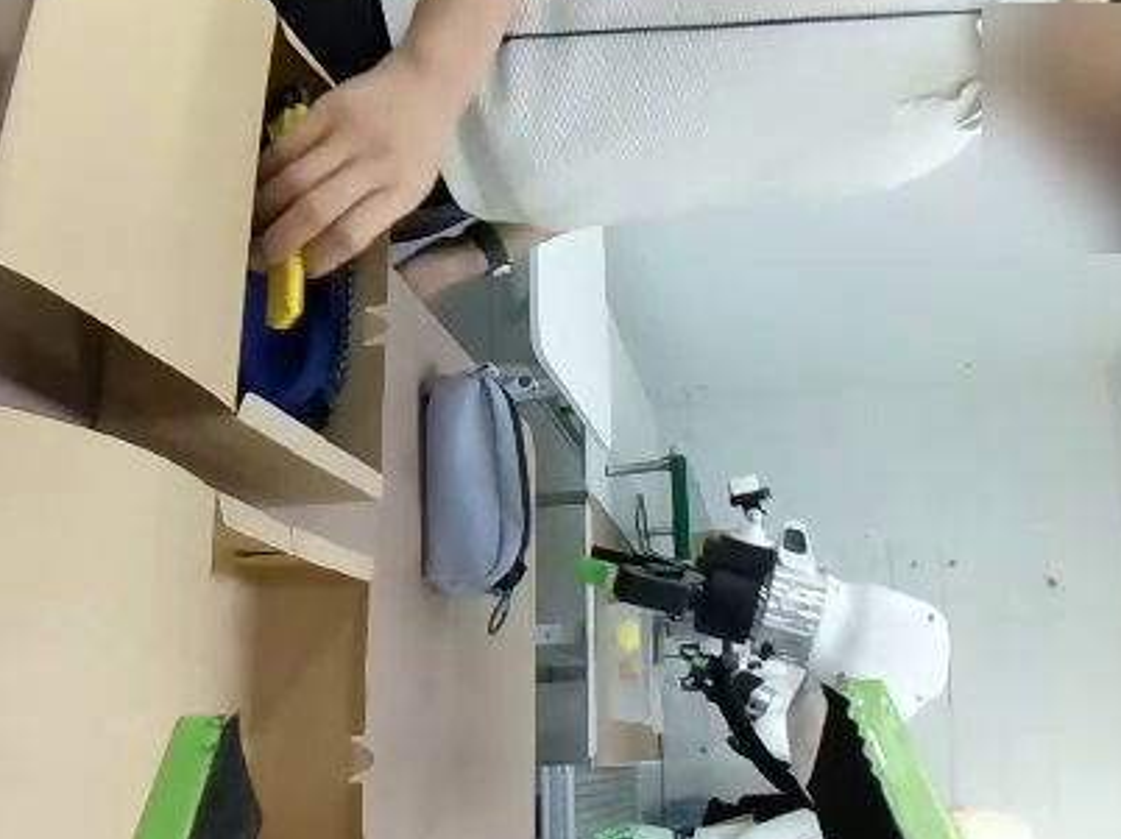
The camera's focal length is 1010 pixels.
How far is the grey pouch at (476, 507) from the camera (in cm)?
97.9
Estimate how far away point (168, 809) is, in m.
0.115
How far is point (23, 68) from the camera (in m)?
0.304
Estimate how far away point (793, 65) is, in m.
0.761
